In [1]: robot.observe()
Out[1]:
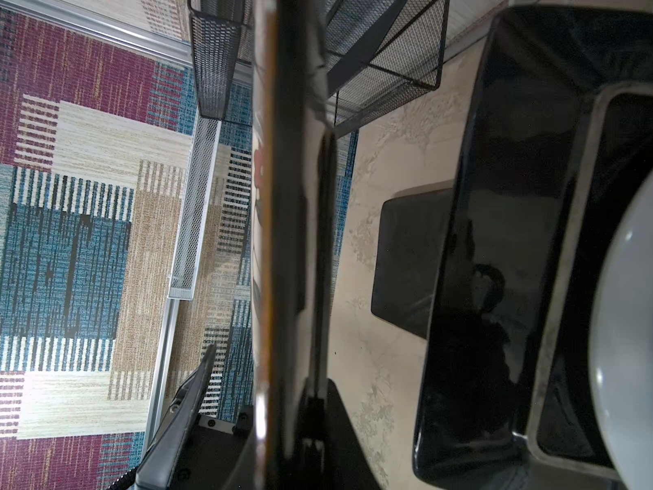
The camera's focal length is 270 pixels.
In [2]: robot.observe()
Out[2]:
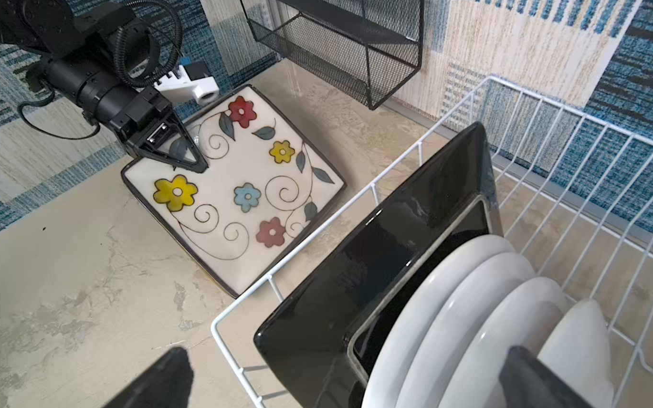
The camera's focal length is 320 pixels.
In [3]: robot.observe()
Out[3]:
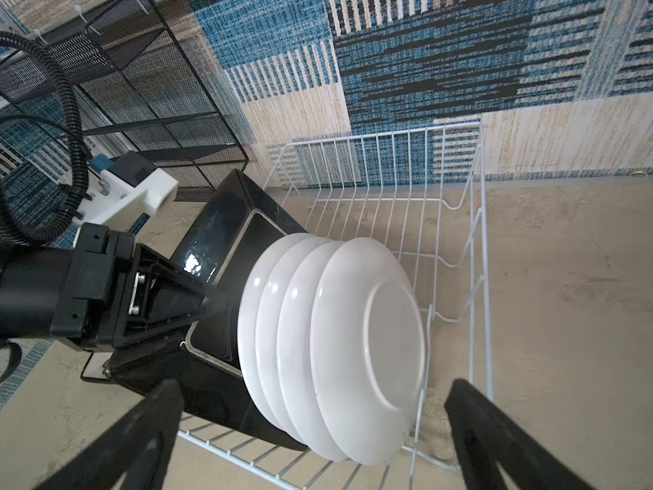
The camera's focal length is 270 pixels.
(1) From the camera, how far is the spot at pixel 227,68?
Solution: 490 mm
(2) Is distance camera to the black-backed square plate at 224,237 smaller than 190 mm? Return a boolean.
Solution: false
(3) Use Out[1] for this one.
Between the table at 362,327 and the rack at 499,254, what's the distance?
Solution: 488 mm
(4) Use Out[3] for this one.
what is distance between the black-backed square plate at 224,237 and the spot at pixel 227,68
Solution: 383 mm
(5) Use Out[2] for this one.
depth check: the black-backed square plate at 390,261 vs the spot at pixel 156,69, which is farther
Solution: the spot at pixel 156,69
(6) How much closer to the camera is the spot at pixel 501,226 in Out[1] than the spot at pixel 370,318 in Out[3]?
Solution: 119 mm
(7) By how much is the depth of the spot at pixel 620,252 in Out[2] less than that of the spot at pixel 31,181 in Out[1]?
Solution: 124 mm
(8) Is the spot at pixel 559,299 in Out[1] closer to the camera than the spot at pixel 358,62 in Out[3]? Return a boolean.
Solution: true
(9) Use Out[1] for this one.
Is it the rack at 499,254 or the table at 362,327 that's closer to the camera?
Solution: the rack
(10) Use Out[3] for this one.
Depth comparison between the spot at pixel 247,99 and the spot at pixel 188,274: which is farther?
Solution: the spot at pixel 247,99
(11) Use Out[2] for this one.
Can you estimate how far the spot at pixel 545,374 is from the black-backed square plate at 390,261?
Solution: 122 mm
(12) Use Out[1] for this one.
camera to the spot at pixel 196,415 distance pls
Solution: 175 mm
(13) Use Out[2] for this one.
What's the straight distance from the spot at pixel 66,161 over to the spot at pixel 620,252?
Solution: 899 mm
